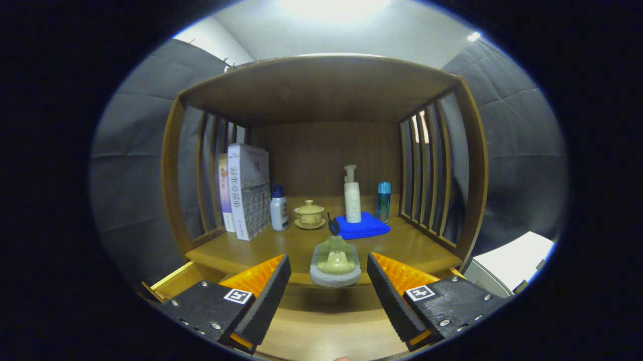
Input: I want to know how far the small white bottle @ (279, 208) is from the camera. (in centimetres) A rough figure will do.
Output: 40 centimetres from the camera.
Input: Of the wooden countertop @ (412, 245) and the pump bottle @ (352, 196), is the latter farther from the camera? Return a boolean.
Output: True
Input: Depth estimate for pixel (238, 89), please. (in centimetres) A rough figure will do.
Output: 24 centimetres.
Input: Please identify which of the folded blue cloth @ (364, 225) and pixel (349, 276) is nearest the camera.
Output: It's pixel (349, 276).
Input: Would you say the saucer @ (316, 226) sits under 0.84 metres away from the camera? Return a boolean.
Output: True
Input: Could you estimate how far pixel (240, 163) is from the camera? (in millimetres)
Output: It's about 320 millimetres away.
